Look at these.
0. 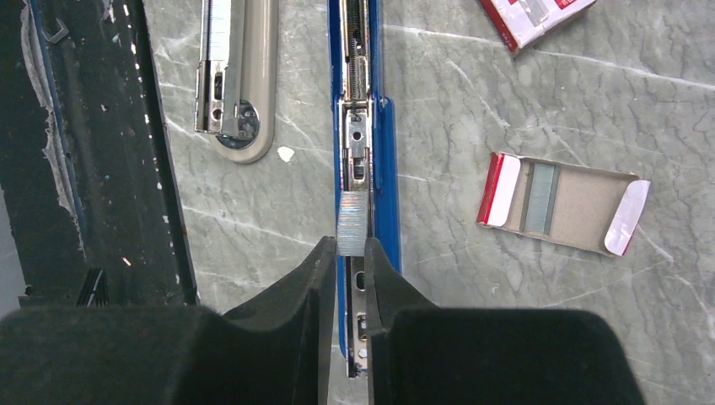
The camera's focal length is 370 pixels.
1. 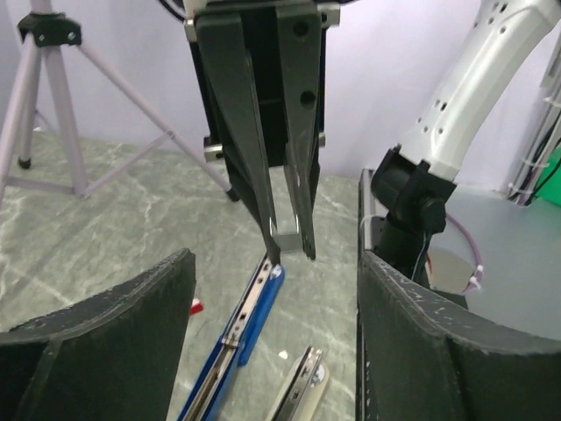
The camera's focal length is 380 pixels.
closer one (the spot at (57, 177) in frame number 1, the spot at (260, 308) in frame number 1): the spot at (260, 308) in frame number 1
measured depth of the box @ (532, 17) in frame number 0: 16.9 centimeters
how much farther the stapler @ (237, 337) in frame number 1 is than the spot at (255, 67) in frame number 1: 15.8 centimeters
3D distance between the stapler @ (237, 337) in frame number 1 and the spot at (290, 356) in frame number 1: 5.9 centimeters
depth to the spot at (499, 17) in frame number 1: 36.6 centimeters
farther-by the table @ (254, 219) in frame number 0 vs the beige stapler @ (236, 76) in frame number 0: 3.2 centimeters
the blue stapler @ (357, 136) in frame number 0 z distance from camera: 17.6 centimeters
